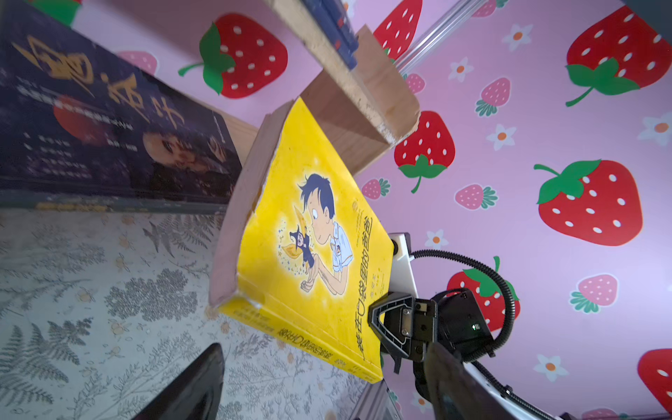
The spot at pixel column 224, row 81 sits 51.1 cm from the camera.
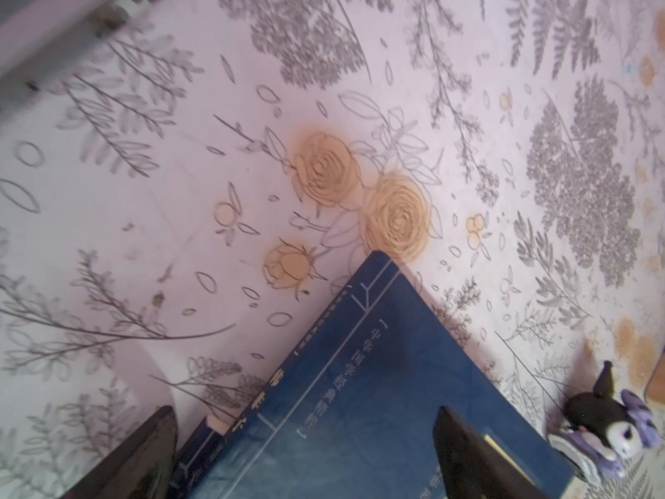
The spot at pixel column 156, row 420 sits 7.8 cm from the camera.
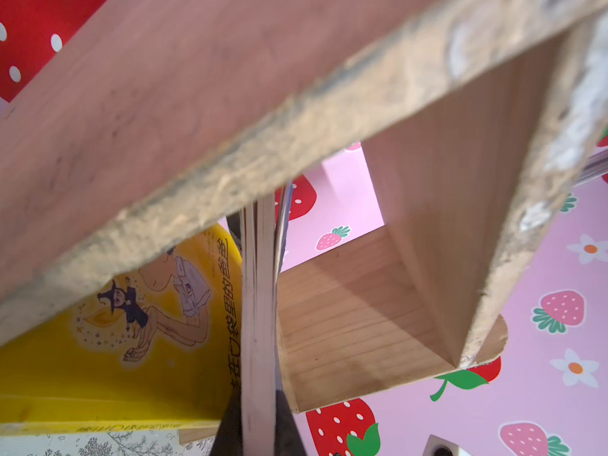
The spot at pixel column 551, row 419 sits 58.8 cm from the camera.
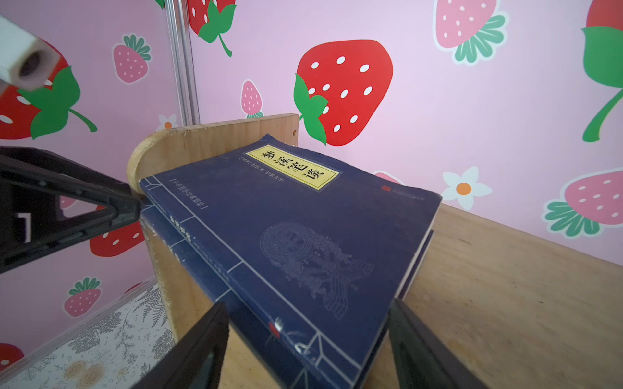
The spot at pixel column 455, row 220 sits 20.2 cm from the camera.
